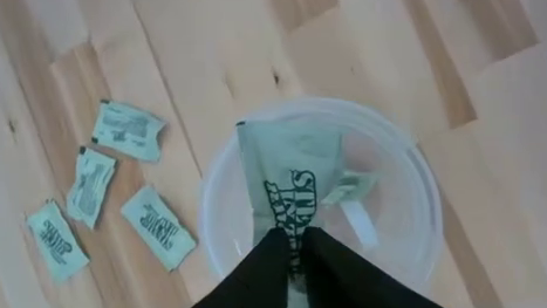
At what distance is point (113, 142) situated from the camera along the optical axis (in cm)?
28.3

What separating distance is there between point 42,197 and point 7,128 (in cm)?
6.8

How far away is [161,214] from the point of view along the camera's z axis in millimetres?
273

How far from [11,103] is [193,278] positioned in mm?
214

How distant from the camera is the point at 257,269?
0.08 meters

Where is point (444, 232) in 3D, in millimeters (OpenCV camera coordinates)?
(103, 47, 227)

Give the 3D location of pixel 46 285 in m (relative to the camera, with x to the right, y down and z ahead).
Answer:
(-0.190, 0.110, 0.305)

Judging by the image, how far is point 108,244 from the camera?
28.9 centimetres

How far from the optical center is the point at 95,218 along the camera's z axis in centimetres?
28.8

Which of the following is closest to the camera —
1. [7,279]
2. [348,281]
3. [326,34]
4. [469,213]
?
[348,281]

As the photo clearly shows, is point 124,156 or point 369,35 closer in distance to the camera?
point 369,35

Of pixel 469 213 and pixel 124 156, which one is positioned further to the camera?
pixel 124 156

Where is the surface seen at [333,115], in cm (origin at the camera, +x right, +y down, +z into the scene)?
(2.5, -1.6, 16.4)

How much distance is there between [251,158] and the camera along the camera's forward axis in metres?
0.12

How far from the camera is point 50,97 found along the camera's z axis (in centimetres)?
30.3

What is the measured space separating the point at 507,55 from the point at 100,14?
0.914ft

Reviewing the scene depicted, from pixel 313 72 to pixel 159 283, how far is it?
0.19 meters

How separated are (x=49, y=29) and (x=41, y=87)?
4.6 cm

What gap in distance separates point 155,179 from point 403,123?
0.18 meters

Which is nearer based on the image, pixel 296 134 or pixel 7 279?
pixel 296 134

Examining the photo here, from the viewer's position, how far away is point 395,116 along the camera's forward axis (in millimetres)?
236

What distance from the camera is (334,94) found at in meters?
0.25

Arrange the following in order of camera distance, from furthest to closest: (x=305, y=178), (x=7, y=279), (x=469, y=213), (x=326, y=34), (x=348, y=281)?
1. (x=7, y=279)
2. (x=326, y=34)
3. (x=469, y=213)
4. (x=305, y=178)
5. (x=348, y=281)
